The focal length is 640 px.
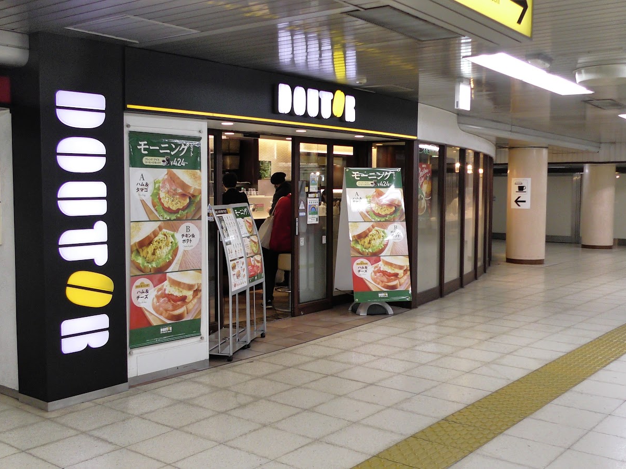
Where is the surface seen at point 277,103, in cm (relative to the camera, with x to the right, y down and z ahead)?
(-35, -128, 621)

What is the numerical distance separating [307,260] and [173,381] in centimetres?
318

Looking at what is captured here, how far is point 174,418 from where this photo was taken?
439cm

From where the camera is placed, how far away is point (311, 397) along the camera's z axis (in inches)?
192

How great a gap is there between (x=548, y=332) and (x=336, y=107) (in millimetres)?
3505

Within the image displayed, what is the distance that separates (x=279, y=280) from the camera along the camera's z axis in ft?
32.3

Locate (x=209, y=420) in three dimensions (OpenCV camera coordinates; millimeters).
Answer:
(-710, 1278, 4348)

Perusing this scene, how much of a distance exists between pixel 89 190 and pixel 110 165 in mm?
262

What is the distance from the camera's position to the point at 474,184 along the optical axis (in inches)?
443

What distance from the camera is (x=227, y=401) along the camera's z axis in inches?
187

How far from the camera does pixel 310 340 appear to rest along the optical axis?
6689 millimetres

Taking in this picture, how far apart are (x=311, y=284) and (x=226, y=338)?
2.24 meters

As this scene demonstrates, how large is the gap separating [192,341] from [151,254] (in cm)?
91

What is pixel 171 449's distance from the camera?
3.85 metres

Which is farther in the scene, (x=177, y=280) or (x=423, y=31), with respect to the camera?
(x=177, y=280)

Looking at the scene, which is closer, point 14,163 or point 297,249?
point 14,163

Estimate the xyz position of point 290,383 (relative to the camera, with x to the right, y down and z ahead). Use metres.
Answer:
(-0.19, 1.22, 5.22)

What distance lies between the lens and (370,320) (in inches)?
305

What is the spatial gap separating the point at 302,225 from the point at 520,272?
21.2 ft

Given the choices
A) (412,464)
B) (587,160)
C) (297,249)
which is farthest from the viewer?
(587,160)

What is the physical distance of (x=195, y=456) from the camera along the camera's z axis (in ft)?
12.3

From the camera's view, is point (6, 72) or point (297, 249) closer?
point (6, 72)

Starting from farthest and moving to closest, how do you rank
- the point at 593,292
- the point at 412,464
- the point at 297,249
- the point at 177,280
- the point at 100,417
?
the point at 593,292, the point at 297,249, the point at 177,280, the point at 100,417, the point at 412,464
